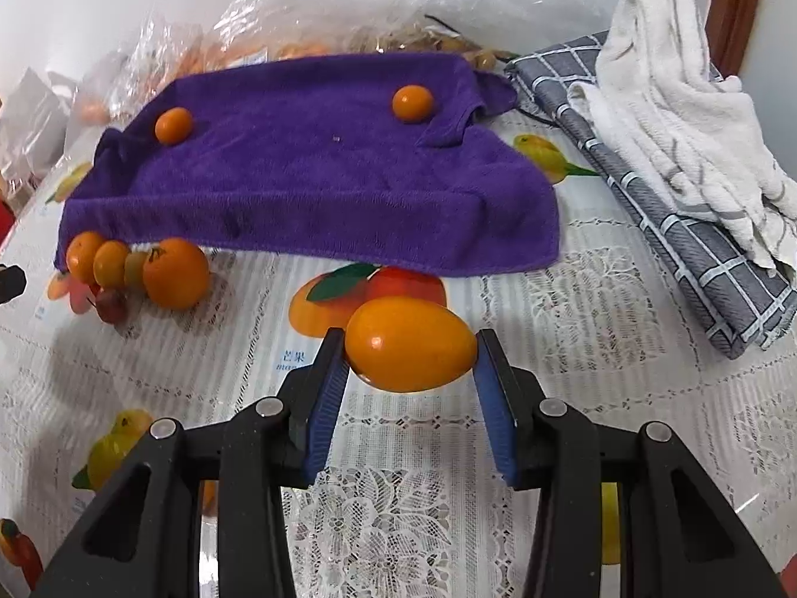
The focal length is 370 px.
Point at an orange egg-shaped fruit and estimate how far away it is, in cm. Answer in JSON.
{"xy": [402, 344], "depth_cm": 10.0}
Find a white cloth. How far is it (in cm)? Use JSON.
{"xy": [687, 133], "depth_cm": 18.6}
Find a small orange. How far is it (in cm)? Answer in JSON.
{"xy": [411, 104], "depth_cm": 27.2}
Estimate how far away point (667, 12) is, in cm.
19.0
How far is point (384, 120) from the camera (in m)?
0.291
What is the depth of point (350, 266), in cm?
20.3
